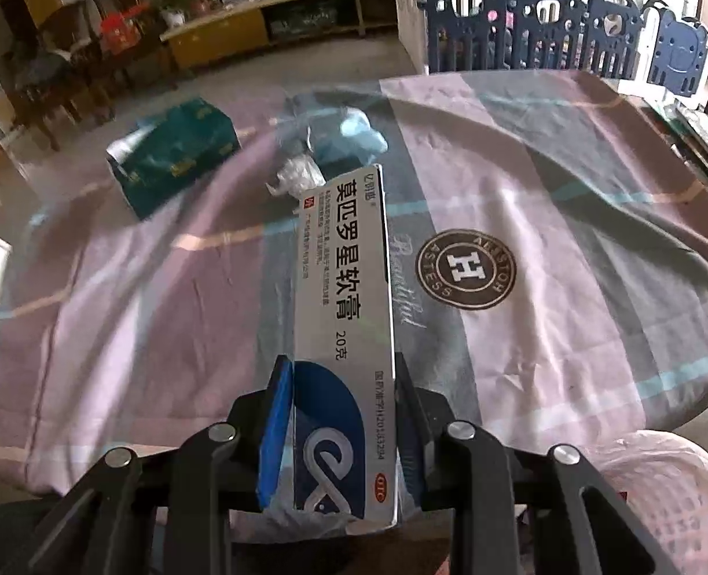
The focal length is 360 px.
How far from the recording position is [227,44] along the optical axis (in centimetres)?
173.2

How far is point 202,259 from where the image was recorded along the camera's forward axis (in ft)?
1.058

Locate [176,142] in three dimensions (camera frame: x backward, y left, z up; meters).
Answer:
(-0.354, 0.207, 0.168)

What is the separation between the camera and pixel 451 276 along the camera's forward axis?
0.278 m

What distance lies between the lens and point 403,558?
185 millimetres

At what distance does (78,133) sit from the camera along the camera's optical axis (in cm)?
193.7

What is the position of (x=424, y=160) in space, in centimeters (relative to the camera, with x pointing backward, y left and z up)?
(-36.1, -7.6, 13.5)

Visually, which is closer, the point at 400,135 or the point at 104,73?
the point at 400,135

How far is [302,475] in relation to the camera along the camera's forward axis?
0.111 metres

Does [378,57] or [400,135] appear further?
[378,57]

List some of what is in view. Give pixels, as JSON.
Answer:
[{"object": "pink mesh basket", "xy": [661, 506]}]

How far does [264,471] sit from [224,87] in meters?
2.165

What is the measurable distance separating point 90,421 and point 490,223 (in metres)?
0.398

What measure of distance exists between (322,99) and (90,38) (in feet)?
8.820

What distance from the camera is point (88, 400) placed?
241mm

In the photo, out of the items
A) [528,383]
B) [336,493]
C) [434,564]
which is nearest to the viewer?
[336,493]

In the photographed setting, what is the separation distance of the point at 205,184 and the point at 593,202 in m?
0.432

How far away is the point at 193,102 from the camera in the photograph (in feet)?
1.222
